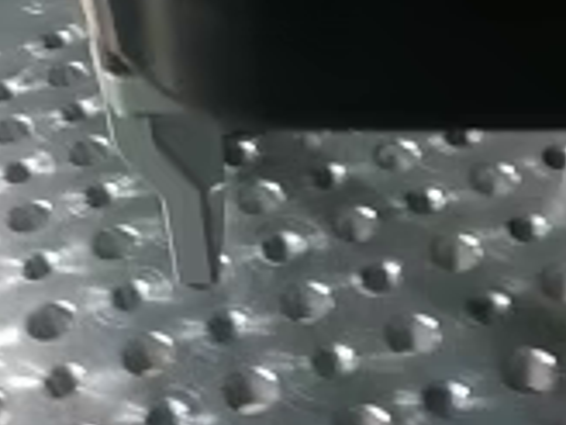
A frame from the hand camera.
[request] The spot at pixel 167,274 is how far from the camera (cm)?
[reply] 19.2 cm
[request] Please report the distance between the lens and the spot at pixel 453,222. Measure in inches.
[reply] 7.5 in
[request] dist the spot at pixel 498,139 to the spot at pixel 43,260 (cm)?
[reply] 9.0 cm
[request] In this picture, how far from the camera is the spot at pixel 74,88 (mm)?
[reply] 234 mm
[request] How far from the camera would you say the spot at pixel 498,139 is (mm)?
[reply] 204 mm
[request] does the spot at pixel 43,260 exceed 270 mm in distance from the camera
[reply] No
